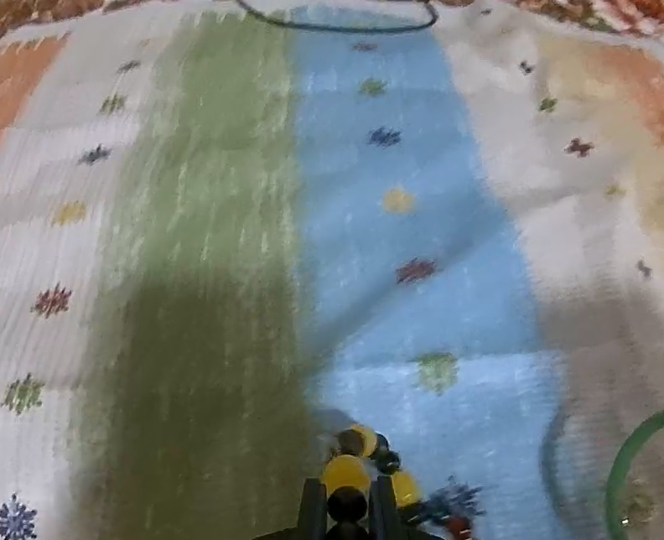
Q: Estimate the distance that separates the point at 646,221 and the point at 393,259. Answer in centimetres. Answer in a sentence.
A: The real-world distance between the point at 646,221 and the point at 393,259 is approximately 17.9 cm.
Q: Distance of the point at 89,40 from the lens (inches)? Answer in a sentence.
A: From where the picture was taken, the point at 89,40 is about 16.7 in away.
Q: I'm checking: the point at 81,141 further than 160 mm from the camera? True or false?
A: True
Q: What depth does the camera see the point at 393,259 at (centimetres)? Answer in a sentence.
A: The point at 393,259 has a depth from the camera of 26.4 cm.
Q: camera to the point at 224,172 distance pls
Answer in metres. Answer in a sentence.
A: Measured from the camera, the point at 224,172 is 0.300 m away.
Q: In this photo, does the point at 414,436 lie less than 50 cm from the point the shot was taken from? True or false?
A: True
